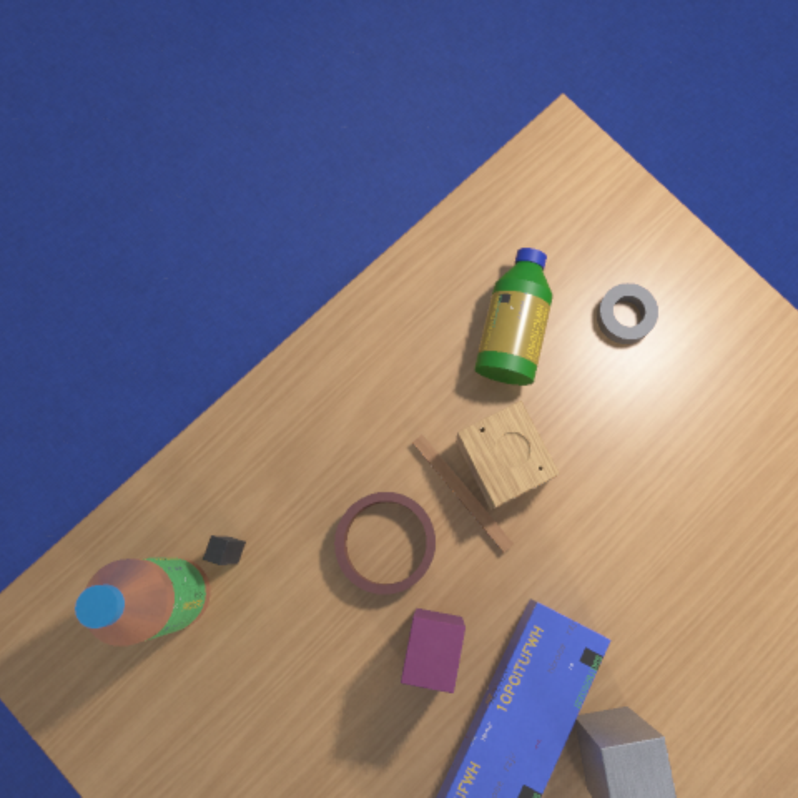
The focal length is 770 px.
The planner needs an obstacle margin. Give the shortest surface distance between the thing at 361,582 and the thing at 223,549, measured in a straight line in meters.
0.086

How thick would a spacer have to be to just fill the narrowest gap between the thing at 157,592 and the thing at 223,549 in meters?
0.020

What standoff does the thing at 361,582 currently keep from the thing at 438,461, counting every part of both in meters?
0.032

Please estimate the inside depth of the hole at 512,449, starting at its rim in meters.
0.003

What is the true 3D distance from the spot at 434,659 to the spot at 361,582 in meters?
0.115

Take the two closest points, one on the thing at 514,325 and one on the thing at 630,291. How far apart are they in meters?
0.050

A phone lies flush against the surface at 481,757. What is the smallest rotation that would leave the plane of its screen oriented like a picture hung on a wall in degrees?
90

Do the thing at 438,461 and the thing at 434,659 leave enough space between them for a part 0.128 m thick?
No

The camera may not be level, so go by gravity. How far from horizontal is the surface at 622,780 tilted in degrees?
0

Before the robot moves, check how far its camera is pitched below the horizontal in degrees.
79

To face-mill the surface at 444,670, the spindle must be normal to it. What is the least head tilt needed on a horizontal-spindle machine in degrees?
90

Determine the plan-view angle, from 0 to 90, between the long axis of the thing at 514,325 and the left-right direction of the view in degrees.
76

